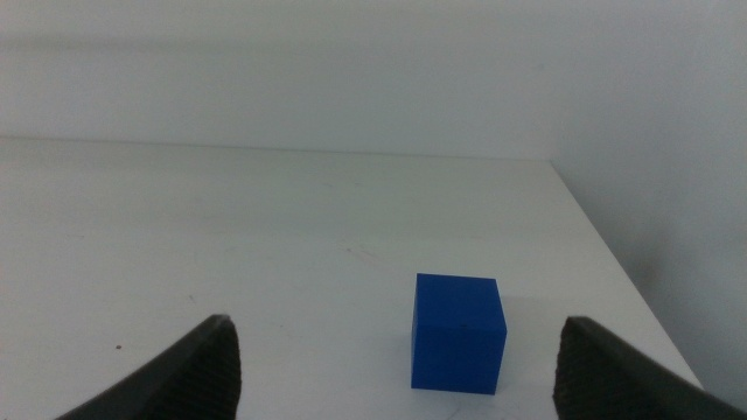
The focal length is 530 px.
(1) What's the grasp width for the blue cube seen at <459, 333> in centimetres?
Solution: 5.1 centimetres
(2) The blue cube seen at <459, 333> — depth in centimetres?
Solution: 28.6 centimetres
